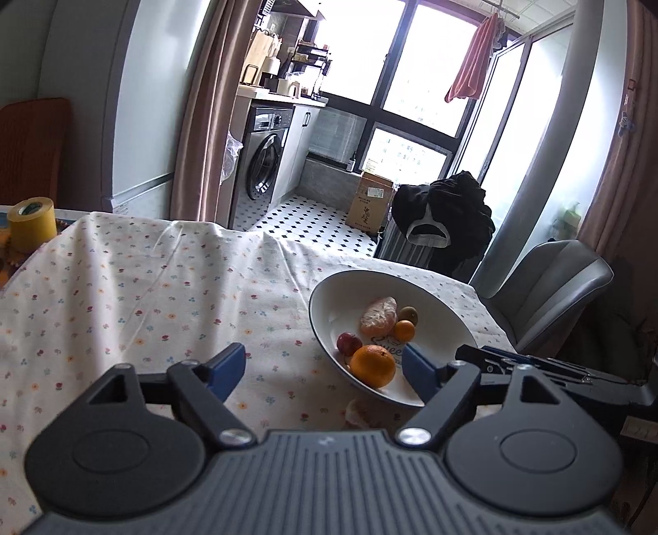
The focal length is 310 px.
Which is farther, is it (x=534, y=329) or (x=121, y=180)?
(x=534, y=329)

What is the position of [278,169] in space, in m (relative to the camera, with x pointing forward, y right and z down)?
(2.041, -0.321, -0.737)

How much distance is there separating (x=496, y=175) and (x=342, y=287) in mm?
1638

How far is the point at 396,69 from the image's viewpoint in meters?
2.157

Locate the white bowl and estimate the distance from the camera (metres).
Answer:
[329, 288], 0.345 metres

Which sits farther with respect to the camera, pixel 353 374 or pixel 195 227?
pixel 195 227

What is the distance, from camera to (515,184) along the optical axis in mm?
1236

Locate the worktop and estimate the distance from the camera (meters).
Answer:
[144,296], 0.287 meters

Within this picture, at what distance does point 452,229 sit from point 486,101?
65.65 inches

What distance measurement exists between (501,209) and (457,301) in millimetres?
1156

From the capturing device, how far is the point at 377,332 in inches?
13.12

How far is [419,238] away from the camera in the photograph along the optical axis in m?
1.186

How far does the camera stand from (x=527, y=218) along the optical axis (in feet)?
3.462

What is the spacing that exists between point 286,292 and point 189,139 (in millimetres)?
906

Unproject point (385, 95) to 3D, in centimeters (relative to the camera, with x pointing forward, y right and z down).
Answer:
(230.0, 53.2, -155.8)

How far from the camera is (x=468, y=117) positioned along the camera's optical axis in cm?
214.6

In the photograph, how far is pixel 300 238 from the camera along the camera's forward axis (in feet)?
6.922

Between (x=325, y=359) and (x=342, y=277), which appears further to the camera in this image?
(x=342, y=277)

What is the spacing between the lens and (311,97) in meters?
2.268
